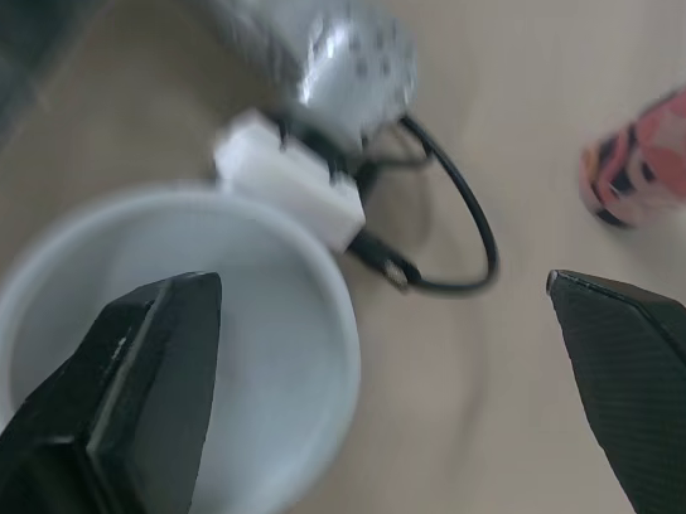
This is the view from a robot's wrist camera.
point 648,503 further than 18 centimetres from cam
no
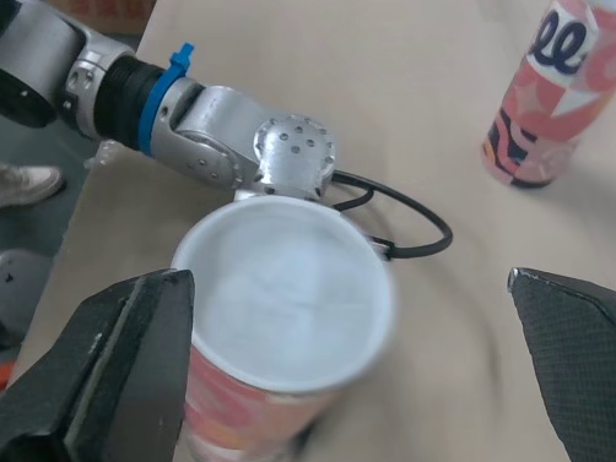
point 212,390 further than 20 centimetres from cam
no
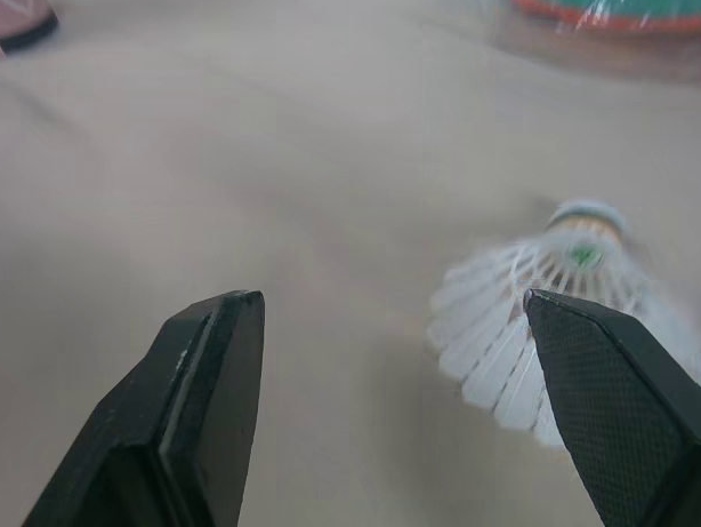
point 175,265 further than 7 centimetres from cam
yes
